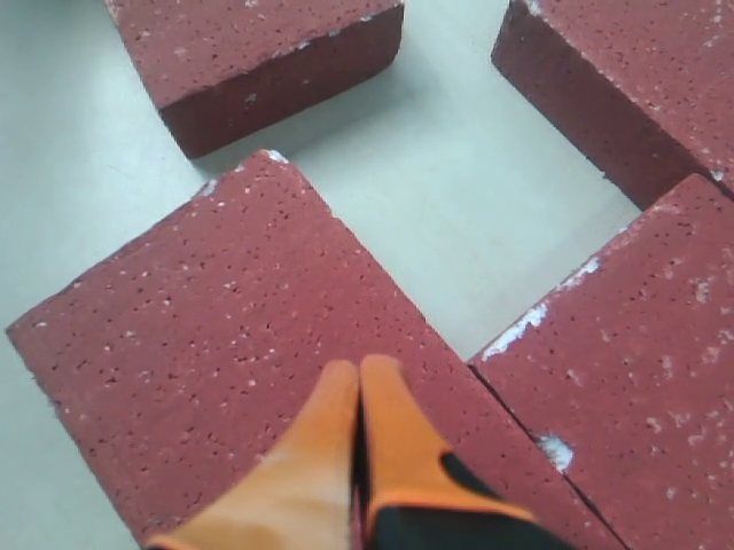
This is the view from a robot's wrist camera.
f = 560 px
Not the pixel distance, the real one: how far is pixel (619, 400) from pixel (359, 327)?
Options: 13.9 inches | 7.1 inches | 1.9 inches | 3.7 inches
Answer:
3.7 inches
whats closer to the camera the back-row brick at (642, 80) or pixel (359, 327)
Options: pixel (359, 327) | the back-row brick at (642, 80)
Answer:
pixel (359, 327)
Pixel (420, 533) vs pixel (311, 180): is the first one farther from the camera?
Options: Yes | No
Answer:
No
